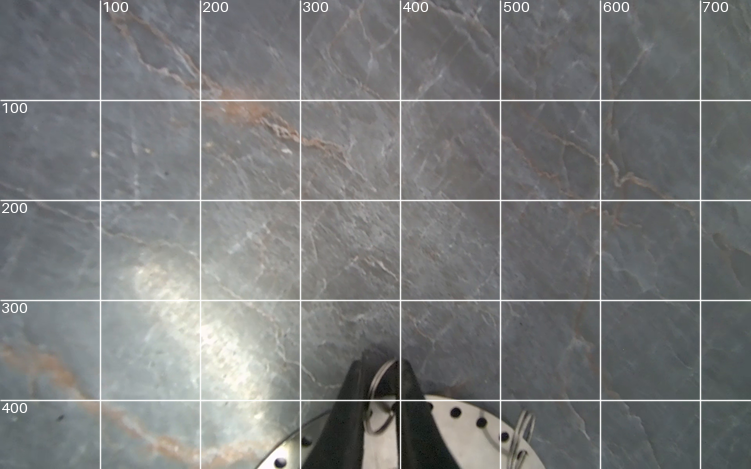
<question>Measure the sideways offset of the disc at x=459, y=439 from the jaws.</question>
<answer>About 0.031 m right, I think.</answer>
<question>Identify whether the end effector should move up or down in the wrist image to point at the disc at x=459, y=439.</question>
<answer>The answer is down.</answer>
